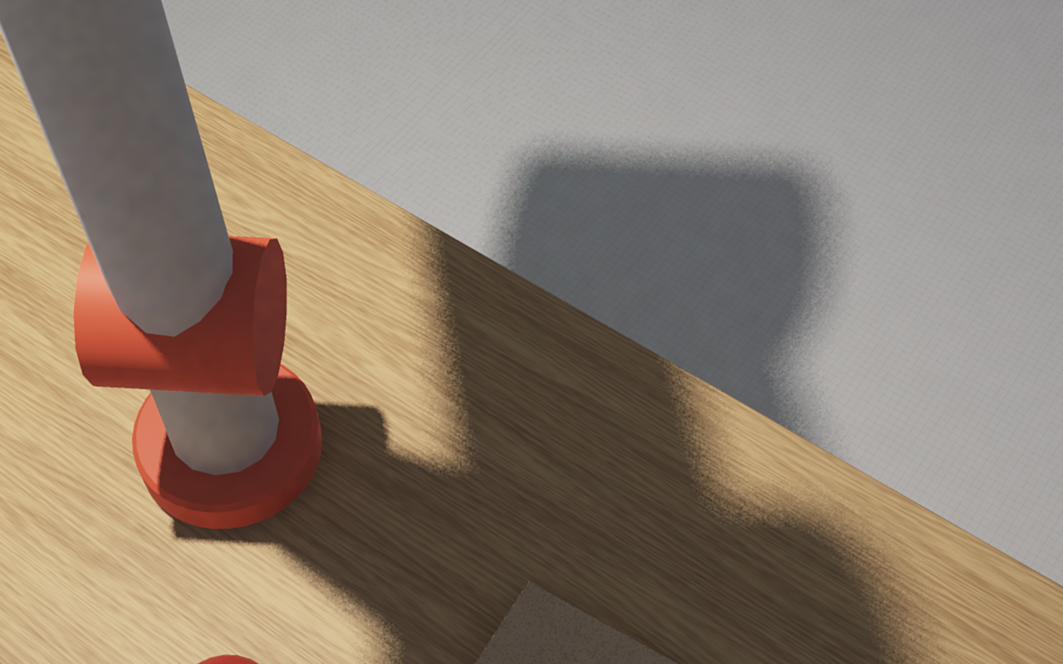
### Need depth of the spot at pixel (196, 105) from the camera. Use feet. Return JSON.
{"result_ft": 4.6}

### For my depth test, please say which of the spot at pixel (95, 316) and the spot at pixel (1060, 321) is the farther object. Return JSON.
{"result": "spot at pixel (1060, 321)"}

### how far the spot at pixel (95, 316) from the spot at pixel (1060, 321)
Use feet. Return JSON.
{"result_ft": 4.8}

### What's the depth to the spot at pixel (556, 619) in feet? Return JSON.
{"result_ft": 3.6}

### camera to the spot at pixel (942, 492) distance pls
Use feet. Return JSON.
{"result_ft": 6.2}

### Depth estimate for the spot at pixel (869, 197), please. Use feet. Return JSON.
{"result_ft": 7.1}

